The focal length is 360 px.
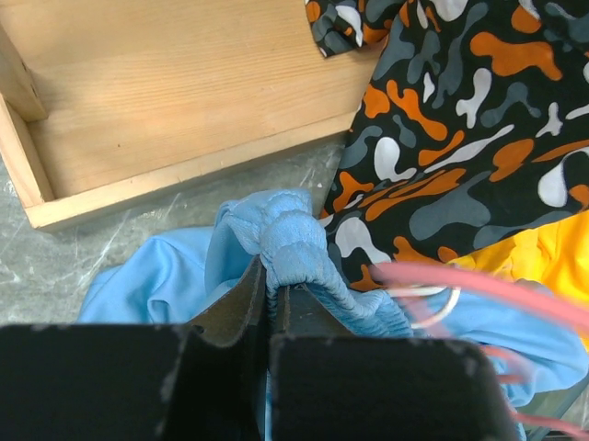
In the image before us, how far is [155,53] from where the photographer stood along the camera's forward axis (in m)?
0.341

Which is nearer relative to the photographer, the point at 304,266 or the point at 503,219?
the point at 304,266

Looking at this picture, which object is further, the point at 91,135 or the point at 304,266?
the point at 91,135

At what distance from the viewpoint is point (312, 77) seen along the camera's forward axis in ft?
1.304

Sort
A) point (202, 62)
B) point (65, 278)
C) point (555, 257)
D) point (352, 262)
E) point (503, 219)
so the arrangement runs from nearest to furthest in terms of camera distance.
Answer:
point (503, 219), point (352, 262), point (65, 278), point (202, 62), point (555, 257)

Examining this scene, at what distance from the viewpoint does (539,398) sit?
0.379m

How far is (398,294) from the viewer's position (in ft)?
0.832

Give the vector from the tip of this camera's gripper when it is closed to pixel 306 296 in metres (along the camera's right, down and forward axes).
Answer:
(0.009, 0.003, -0.049)

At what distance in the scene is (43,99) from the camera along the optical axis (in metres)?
0.304

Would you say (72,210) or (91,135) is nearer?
(72,210)

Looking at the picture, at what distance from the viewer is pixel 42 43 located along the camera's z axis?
1.010 ft

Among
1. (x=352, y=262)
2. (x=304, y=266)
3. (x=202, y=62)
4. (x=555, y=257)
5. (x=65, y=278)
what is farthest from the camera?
(x=555, y=257)

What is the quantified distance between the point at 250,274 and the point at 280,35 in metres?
0.348

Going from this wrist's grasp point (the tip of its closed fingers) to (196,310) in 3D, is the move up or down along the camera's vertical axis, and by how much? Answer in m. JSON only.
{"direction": "down", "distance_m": 0.055}

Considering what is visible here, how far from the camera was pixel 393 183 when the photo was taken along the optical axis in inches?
11.90

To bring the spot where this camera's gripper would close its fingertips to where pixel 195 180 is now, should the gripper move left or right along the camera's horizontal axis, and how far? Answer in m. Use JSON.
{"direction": "left", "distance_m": 0.078}

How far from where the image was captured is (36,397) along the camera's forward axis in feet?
0.099

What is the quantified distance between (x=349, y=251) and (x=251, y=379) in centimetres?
19.5

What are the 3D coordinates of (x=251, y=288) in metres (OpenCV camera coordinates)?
(-0.012, 0.019, 0.105)

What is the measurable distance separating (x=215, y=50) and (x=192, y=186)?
0.475 feet

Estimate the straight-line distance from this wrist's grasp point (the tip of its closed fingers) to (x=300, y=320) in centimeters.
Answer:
6.7

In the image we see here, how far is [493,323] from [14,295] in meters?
0.384

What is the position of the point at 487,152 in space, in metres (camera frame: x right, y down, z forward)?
(0.123, -0.044, 0.227)

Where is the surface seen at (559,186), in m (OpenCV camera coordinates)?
(0.118, -0.016, 0.158)

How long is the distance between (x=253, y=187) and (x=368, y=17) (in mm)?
209

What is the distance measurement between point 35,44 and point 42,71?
24 mm

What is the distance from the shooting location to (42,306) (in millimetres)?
291
